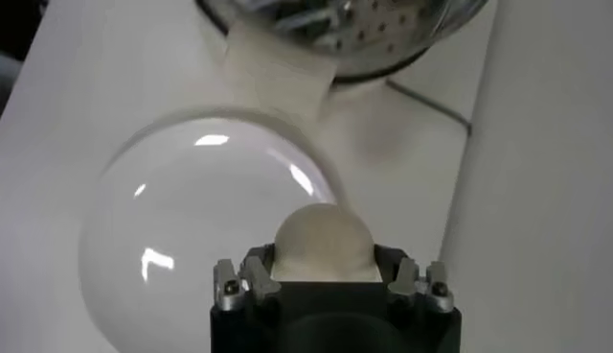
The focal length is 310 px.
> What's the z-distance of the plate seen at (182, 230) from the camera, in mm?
390
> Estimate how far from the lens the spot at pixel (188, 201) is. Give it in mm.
392
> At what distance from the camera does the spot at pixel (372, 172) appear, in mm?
444
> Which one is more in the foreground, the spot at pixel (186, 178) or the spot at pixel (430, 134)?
spot at pixel (186, 178)
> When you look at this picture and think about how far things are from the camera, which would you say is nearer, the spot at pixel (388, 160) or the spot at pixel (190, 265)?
spot at pixel (190, 265)
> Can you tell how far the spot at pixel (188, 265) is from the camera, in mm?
390
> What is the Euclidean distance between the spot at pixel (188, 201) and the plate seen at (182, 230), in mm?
36
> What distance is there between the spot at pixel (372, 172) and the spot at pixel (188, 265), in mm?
272
